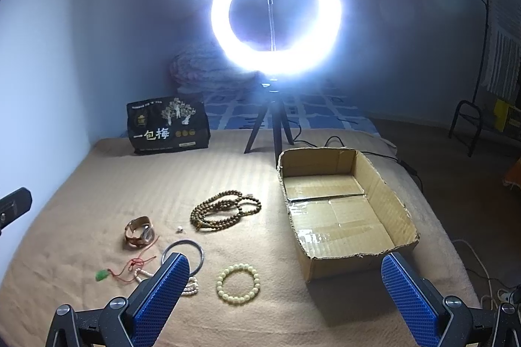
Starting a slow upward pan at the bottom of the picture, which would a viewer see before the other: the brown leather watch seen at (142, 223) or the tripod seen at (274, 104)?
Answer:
the brown leather watch
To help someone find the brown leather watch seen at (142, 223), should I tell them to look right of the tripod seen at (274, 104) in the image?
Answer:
no
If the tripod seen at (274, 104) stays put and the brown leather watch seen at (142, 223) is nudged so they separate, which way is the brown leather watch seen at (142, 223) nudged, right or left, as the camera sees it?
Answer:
left
